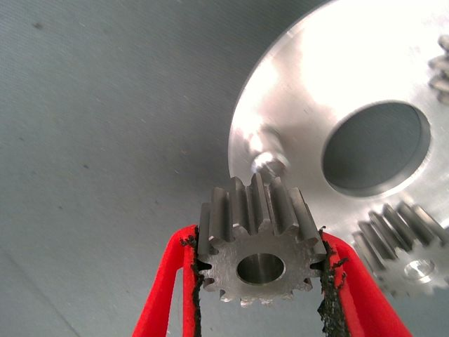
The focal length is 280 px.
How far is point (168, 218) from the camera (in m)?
0.161
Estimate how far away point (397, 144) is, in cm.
13.7
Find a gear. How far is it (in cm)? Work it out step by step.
Location: (261, 245)
Opposite edges: (198, 254), (314, 224)
Size in the image = √((314 - 198)² + (254 - 224)²) = 120 px
Actual size ≈ 3.5 cm
Depth = focal length × actual size / size in the image = 280 × 3.5 / 120 = 8.2 cm
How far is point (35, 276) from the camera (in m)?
0.184
